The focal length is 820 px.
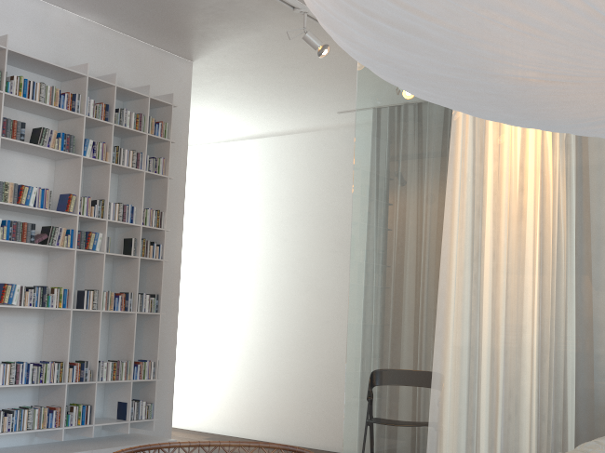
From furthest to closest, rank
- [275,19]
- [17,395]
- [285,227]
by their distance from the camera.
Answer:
[285,227] > [275,19] > [17,395]

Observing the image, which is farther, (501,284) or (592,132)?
(501,284)

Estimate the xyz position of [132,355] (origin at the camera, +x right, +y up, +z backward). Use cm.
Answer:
(-99, -76, -479)

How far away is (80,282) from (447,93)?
3.63 metres

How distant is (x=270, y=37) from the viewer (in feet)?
16.7

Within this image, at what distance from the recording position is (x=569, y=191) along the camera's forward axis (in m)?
2.59

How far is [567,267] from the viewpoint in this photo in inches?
101

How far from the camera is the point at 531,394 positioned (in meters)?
2.58

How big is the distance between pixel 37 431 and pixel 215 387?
3470 millimetres

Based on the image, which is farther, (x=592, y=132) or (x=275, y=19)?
(x=275, y=19)

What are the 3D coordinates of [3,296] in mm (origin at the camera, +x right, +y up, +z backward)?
(-1505, -351, -4126)

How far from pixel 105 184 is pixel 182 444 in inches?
108

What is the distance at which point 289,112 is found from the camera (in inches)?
269

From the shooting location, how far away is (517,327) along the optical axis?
104 inches

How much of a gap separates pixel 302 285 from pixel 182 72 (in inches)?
94.6

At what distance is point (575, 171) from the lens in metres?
2.59

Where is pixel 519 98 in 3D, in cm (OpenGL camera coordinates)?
(37, 22, -141)

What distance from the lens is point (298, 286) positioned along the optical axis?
23.7 ft

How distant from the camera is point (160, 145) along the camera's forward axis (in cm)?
515

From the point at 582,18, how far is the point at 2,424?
3782mm

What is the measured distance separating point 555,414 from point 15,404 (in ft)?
9.86

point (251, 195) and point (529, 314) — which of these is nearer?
point (529, 314)

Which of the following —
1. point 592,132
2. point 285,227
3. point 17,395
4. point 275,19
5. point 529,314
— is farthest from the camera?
point 285,227
